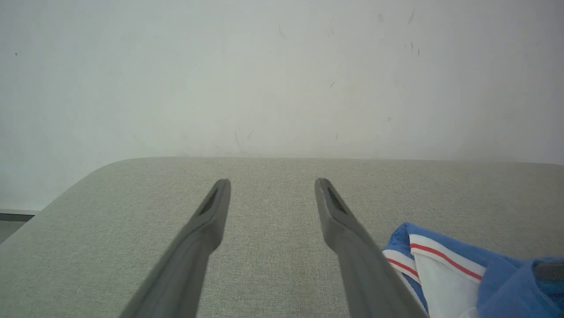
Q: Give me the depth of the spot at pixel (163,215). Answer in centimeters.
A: 28.7cm
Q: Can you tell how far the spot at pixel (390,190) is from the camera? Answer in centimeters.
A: 32.6cm
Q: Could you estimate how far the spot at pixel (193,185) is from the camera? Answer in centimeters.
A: 35.1cm
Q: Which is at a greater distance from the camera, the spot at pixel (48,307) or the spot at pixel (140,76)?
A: the spot at pixel (140,76)
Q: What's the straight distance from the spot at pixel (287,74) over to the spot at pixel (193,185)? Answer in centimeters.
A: 29.7cm
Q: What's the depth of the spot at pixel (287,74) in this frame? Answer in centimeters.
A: 47.0cm
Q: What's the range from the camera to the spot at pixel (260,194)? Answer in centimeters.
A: 32.4cm
